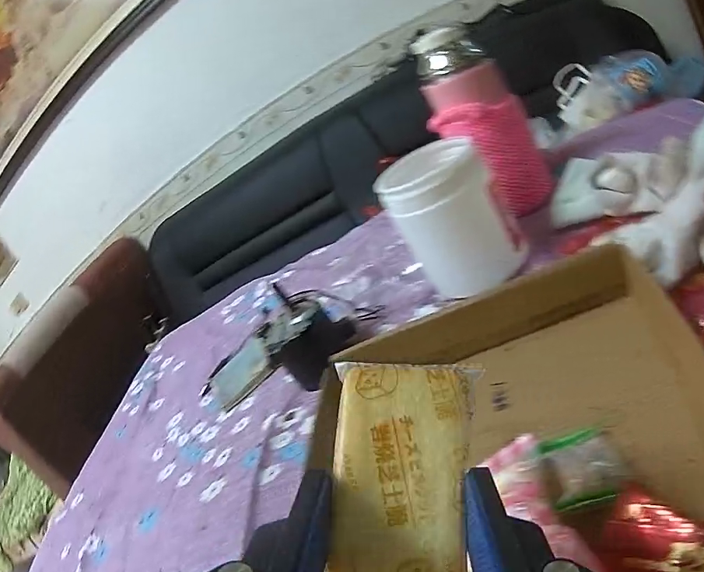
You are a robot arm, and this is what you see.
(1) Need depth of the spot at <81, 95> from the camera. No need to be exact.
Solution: 64in or so.
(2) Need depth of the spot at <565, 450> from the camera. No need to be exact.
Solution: 7in or so.
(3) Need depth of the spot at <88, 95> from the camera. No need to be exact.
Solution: 64in or so.
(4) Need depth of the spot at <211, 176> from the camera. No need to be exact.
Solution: 69in or so.
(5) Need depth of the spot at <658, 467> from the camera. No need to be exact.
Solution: 7in or so.
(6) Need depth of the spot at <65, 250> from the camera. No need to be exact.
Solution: 80in or so.
